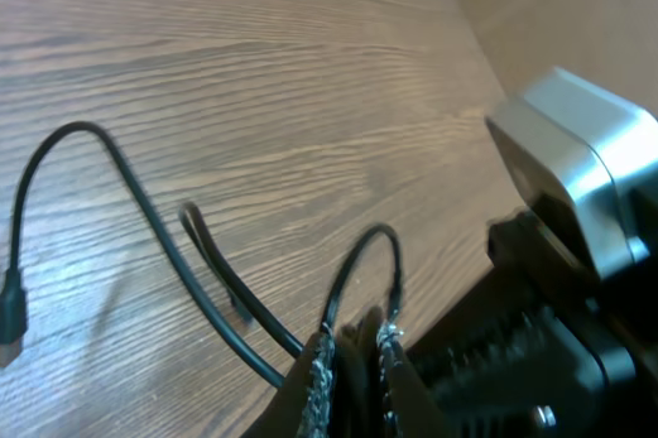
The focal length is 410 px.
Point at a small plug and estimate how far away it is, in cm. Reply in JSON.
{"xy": [10, 318], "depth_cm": 21.6}
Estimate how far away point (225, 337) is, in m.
0.29
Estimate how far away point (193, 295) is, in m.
0.29
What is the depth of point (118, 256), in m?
0.26
